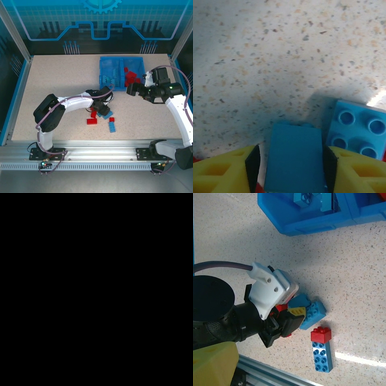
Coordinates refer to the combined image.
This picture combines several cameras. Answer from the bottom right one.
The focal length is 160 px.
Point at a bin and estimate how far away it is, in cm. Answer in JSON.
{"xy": [315, 225], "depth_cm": 28.6}
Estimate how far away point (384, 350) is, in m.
0.278
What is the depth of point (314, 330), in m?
0.324
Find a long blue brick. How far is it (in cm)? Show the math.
Pixel: (322, 355)
Opposite edges: (320, 343), (324, 372)
Size in pixels = √((324 - 320)² + (372 - 343)²) = 29 px
True size ≈ 6.0 cm
Distance = focal length × true size / size in pixels = 160 × 6.0 / 29 = 33.1 cm
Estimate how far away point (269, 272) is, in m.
0.227
